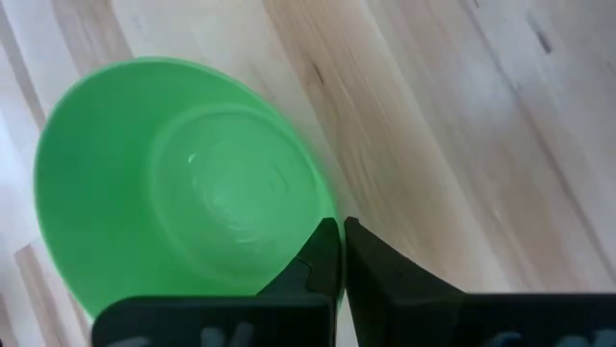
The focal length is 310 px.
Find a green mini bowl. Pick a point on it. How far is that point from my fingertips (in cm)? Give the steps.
Where the fingertips would meet: at (340, 229), depth ≈ 10.9 cm
Green mini bowl: at (185, 201), depth ≈ 15.7 cm
Forward = object depth - fingertip depth = 15.7 - 10.9 = 4.8 cm
Right of the fingertips ≈ -7.3 cm
Down from the fingertips ≈ -0.5 cm
Distance = sqrt(forward^2 + right^2 + down^2) = sqrt(4.8^2 + (-7.3)^2 + (-0.5)^2) = 8.8 cm
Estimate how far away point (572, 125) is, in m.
0.117
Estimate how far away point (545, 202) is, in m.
0.121
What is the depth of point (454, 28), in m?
0.127
